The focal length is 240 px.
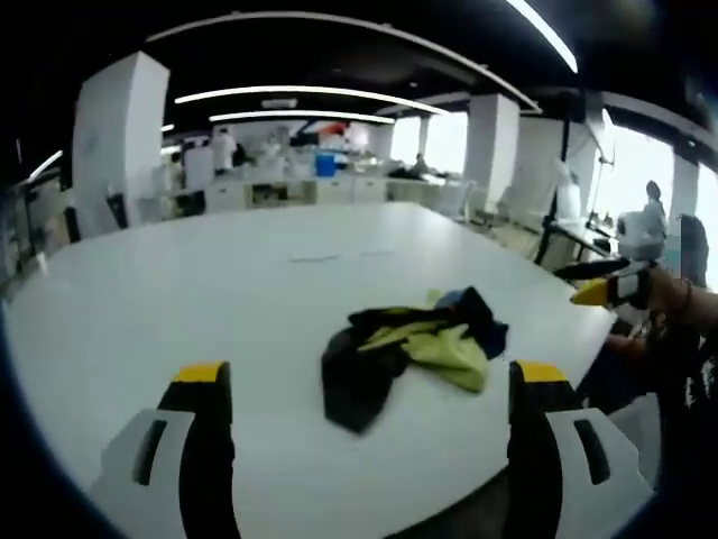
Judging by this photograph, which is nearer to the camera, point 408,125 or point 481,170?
point 481,170

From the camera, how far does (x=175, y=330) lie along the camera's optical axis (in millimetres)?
301

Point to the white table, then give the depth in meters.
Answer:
(168,302), 0.360 meters

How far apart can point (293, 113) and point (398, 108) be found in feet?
9.522

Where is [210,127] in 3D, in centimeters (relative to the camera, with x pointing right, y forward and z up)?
(-422.8, 460.9, 366.4)

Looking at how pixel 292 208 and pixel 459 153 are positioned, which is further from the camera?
pixel 459 153

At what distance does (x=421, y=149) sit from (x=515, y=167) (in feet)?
8.600

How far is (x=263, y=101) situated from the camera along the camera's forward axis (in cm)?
468.2

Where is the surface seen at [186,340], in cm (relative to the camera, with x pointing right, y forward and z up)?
(-29.2, 28.9, -12.4)

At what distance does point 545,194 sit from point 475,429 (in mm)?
4923

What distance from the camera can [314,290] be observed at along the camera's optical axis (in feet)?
1.534

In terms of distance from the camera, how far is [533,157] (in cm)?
361.0

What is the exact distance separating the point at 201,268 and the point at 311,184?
7.328 ft

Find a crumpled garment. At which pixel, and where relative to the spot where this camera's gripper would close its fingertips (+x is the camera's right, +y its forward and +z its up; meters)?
[410,341], offset (0.063, 0.198, -0.060)

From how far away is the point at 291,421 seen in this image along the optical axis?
0.215 metres

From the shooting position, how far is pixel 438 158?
542.4cm

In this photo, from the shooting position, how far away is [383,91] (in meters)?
4.488

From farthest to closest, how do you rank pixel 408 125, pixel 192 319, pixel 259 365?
pixel 408 125, pixel 192 319, pixel 259 365

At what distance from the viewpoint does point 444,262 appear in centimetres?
63.5
